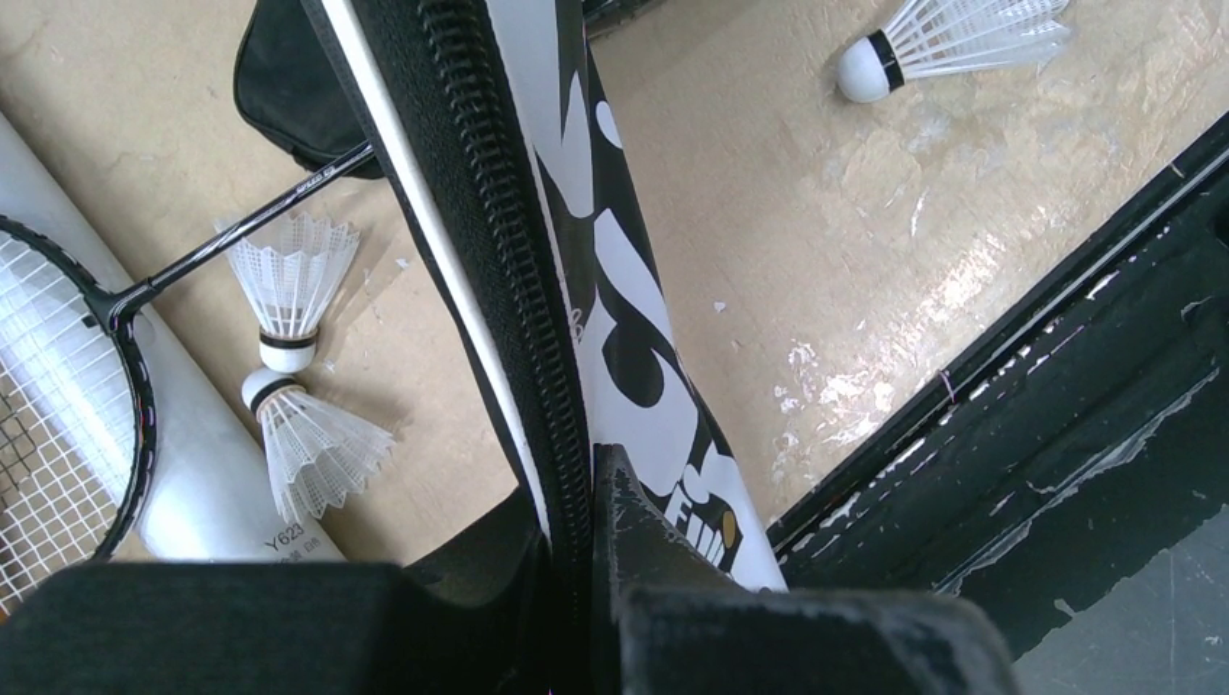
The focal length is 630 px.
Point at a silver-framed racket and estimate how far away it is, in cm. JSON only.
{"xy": [78, 416], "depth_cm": 28.8}
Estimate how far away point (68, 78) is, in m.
0.335
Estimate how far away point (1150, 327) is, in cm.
27.4
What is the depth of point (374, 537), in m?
0.347
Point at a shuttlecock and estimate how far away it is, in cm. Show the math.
Pixel: (326, 448)
Edges: (274, 492), (324, 403)
Span in pixels = √((324 − 274)² + (492 − 403)²) = 102 px
True span ≈ 4.7 cm
Depth = focal length × true span / span in pixels = 630 × 4.7 / 102 = 29.0 cm
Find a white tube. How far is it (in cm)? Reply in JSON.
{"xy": [210, 520], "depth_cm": 29.3}
